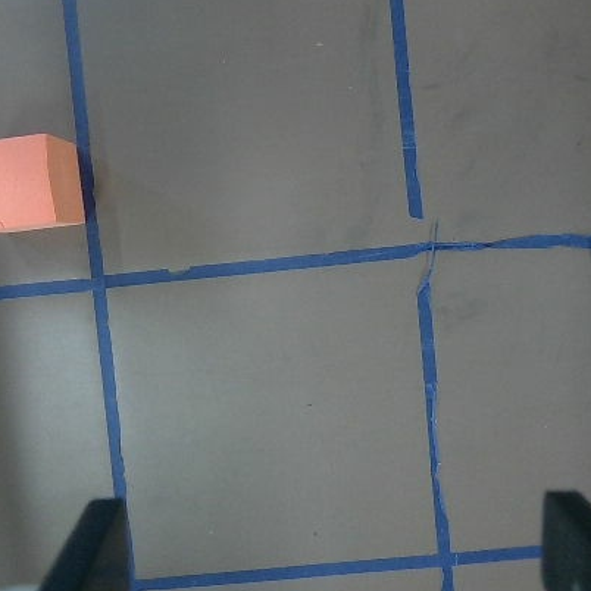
> left or right to line up w/ the orange block? Answer in JSON.
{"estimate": "left"}
> If I'm looking through this camera, how far away is the orange block? Use centimetres. Answer in JSON.
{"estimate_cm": 45.3}
